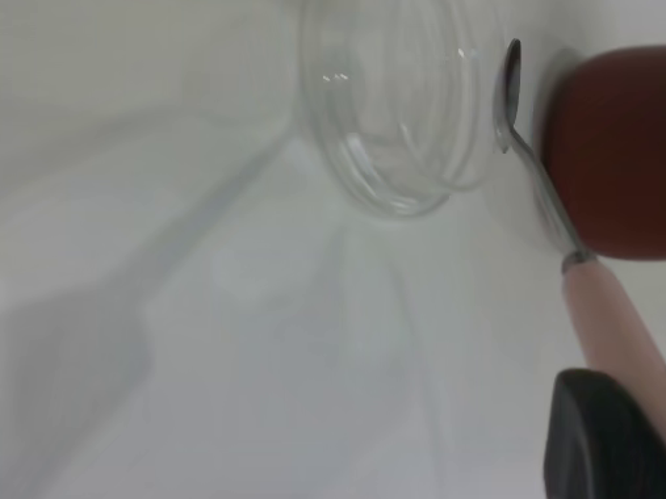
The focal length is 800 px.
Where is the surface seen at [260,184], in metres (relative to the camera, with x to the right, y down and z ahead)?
(-0.020, -0.018, 0.218)

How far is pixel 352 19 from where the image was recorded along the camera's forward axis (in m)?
0.245

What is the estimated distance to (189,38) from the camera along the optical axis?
0.644ft

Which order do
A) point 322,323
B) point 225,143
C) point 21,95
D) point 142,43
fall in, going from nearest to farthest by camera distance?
point 21,95
point 142,43
point 225,143
point 322,323

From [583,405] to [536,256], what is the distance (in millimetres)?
249

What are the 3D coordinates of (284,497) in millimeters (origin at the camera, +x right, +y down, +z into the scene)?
(-14, 71, 232)

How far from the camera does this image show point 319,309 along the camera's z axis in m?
0.240

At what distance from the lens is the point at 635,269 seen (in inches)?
18.06

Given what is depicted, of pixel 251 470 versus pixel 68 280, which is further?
pixel 251 470

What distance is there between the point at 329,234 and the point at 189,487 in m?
0.083

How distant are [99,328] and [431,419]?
0.151 metres

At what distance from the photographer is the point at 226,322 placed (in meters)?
0.210

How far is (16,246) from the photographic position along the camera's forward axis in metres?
0.163

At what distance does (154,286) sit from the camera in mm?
191

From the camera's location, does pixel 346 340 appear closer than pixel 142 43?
No

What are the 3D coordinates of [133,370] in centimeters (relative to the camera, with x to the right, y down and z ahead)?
(-4.6, 2.8, 18.8)

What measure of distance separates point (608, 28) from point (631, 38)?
33 mm

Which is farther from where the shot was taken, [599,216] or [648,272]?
[648,272]

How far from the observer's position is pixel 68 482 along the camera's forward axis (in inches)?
6.90

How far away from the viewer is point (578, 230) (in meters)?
0.354

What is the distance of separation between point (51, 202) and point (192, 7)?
0.202 ft

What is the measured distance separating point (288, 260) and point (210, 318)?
0.033 meters

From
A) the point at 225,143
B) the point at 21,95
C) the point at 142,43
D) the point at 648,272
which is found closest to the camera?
the point at 21,95
